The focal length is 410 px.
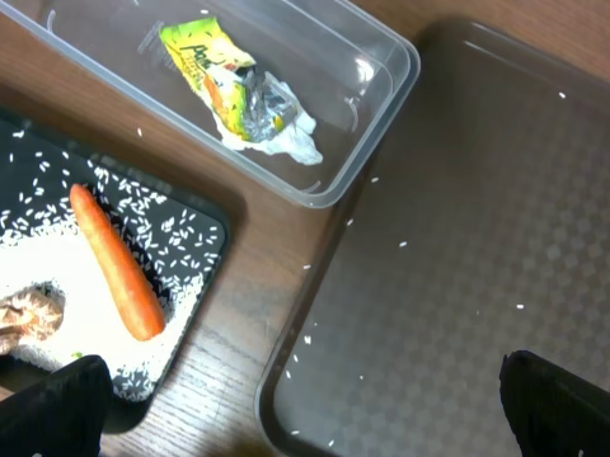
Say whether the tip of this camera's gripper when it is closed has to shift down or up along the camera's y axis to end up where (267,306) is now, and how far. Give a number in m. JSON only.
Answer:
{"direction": "down", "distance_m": 0.032}

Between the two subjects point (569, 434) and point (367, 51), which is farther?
point (367, 51)

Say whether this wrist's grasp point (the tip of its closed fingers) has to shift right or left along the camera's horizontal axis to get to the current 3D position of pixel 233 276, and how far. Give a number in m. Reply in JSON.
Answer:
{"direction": "left", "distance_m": 0.061}

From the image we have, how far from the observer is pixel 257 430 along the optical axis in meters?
0.339

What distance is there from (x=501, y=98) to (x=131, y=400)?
1.365 feet

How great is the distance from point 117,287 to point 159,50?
21.2cm

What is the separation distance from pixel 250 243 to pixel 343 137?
0.405 ft

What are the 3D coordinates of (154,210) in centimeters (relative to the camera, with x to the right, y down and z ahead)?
(-12.7, -1.6, 34.9)

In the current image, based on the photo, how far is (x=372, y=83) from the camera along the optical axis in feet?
1.111

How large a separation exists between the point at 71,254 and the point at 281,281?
0.176 m

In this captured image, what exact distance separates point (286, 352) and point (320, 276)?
2.74 inches

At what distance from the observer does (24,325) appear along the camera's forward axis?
323 mm

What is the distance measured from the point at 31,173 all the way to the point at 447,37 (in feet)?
1.273

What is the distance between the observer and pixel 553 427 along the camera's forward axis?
0.078 meters

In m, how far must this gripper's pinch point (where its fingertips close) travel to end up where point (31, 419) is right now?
0.053

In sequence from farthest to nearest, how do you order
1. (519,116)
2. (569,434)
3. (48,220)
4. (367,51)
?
(519,116)
(48,220)
(367,51)
(569,434)

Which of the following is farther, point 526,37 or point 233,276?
point 526,37

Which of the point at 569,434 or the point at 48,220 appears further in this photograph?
the point at 48,220

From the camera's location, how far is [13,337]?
32.0 cm

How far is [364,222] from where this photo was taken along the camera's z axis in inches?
14.10

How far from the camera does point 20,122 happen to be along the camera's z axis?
1.139 feet

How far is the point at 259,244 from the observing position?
355mm

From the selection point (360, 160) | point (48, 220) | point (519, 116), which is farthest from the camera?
point (519, 116)

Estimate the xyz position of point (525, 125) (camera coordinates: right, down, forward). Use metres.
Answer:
(0.202, -0.095, 0.375)

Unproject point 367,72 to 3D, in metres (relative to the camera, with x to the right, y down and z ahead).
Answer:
(0.050, -0.125, 0.331)

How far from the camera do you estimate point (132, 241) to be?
1.135ft

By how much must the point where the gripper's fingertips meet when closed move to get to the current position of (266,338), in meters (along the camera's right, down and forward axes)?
(-0.032, 0.059, 0.252)
